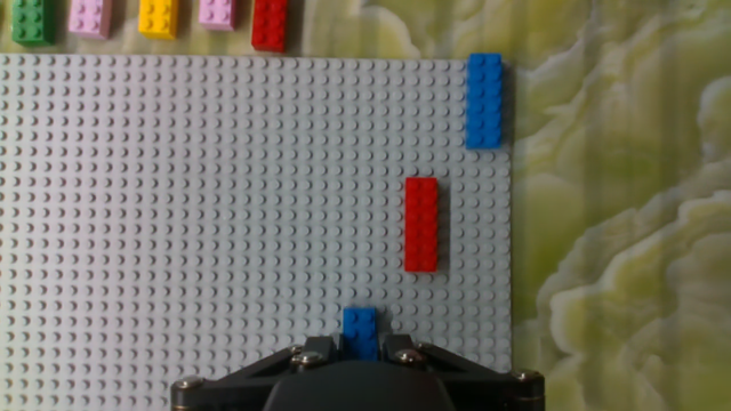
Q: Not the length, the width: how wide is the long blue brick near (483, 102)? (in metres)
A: 0.018 metres
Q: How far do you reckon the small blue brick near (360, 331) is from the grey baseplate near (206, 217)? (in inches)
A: 3.9 inches
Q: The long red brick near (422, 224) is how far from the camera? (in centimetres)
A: 25.7 centimetres
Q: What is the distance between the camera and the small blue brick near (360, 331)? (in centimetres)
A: 25.3 centimetres
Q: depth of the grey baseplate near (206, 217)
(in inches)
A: 10.5 inches
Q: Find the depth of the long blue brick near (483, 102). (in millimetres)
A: 260 millimetres
